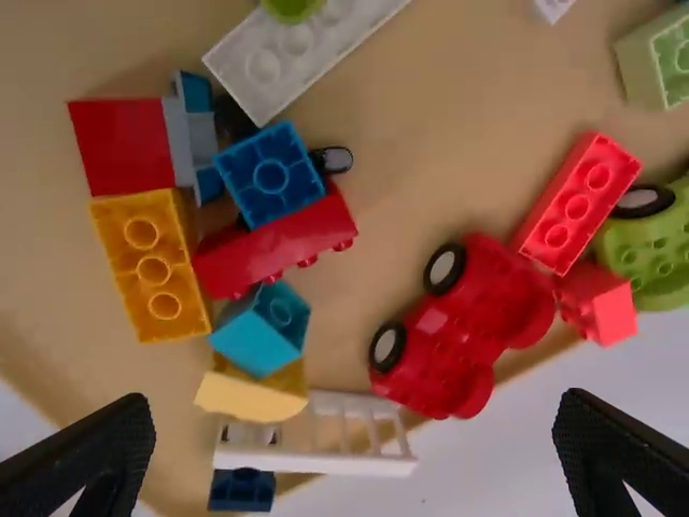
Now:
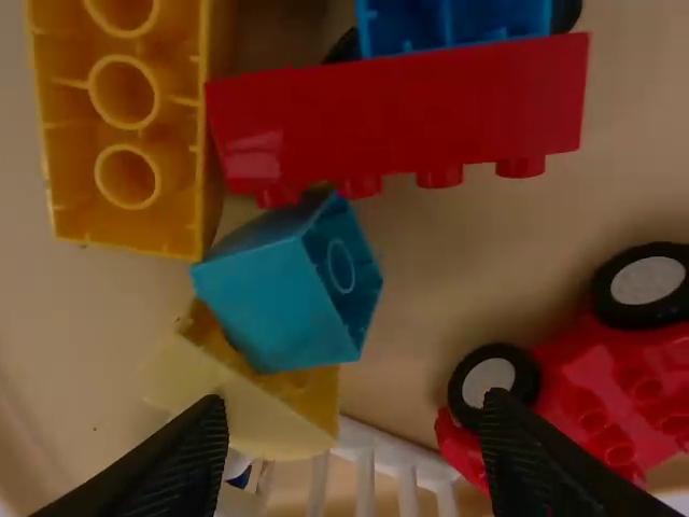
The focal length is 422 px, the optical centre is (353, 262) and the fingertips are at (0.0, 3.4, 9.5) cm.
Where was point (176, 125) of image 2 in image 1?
[179, 275]
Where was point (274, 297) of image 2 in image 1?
[253, 339]
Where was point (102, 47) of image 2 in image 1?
[139, 255]
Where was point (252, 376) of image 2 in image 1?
[254, 381]
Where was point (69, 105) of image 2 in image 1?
[130, 282]
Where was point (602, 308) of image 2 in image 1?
[427, 288]
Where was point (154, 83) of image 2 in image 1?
[165, 262]
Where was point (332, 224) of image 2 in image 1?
[268, 293]
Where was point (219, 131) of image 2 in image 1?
[202, 278]
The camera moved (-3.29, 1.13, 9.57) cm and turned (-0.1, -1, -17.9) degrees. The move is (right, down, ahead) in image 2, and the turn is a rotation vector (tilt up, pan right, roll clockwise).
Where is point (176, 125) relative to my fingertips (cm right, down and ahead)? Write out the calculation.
Same point in image 1: (179, 275)
Lens distortion: small
Corrected for the turn = (179, 275) rotated by (0.1, 1, 17.9) degrees = (192, 222)
Disparity in y = 222 - 125 = 97 px
Pixels from centre = 222 - 262 = -40 px
Depth = (focal length * move down - pixels from centre * move ahead) / disparity = (422 * 1.13 - (-40) * 9.57) / 97 = (476.86 - (-382.8)) / 97 = 859.66 / 97 = 8.9 cm
Right of the camera = (x - centre x) * depth / focal length = (176 - 353) * 8.9 / 422 = -3.7 cm
Down from the camera = (y - centre y) * depth / focal length = (125 - 262) * 8.9 / 422 = -2.9 cm
Offset = (right, down, depth) - fingertips = (-3.7, -2.9, 8.9) - (0.0, 3.4, 9.5) = (-3.7, -6.3, -0.6) cm
Between the fingers? no
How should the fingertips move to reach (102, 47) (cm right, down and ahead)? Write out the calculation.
Same point in image 1: (139, 255)
Lens distortion: small
Corrected for the turn = (139, 255) rotated by (0.1, 1, 17.9) degrees = (161, 191)
Disparity in y = 191 - 47 = 144 px
Pixels from centre = 191 - 262 = -71 px
Depth = (focal length * move down - pixels from centre * move ahead) / disparity = (422 * 1.13 - (-71) * 9.57) / 144 = (476.86 - (-679.47)) / 144 = 1156.33 / 144 = 8.0 cm
Right of the camera = (x - centre x) * depth / focal length = (102 - 353) * 8.0 / 422 = -4.8 cm
Down from the camera = (y - centre y) * depth / focal length = (47 - 262) * 8.0 / 422 = -4.1 cm
Offset = (right, down, depth) - fingertips = (-4.8, -4.1, 8.0) - (0.0, 3.4, 9.5) = (-4.8, -7.5, -1.5) cm
Between the fingers? no
